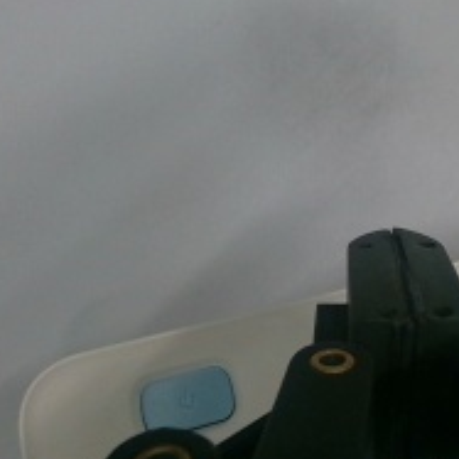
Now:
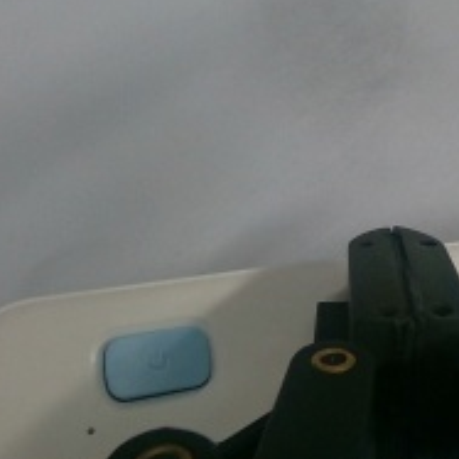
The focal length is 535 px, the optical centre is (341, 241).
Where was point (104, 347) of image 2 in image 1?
[140, 392]
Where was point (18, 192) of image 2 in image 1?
[55, 251]
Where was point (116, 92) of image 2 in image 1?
[132, 147]
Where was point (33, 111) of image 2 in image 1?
[61, 175]
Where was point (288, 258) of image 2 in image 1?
[301, 286]
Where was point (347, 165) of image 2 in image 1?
[350, 191]
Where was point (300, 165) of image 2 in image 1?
[306, 196]
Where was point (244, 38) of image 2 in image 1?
[244, 80]
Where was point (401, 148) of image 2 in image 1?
[400, 169]
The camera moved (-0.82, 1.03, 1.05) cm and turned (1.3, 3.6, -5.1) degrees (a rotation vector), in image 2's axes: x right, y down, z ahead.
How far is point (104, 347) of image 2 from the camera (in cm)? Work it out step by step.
In image 1: (140, 392)
Lens distortion: small
Corrected for the turn = (140, 392) rotated by (-1.3, -3.6, 5.1) degrees = (85, 389)
Shift in y = 389 − 347 = 42 px
Pixels from centre = 389 − 241 = 148 px
Depth = (focal length × move down − pixels from centre × move ahead) / shift = (535 × 1.03 − 148 × 1.05) / 42 = (551.05 − 155.4) / 42 = 395.65 / 42 = 9.4 cm
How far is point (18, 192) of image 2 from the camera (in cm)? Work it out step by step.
In image 1: (55, 251)
Lens distortion: small
Corrected for the turn = (55, 251) rotated by (-1.3, -3.6, 5.1) degrees = (10, 236)
Shift in y = 236 − 192 = 44 px
Pixels from centre = 236 − 241 = -5 px
Depth = (focal length × move down − pixels from centre × move ahead) / shift = (535 × 1.03 − (-5) × 1.05) / 44 = (551.05 − (-5.25)) / 44 = 556.3 / 44 = 12.6 cm
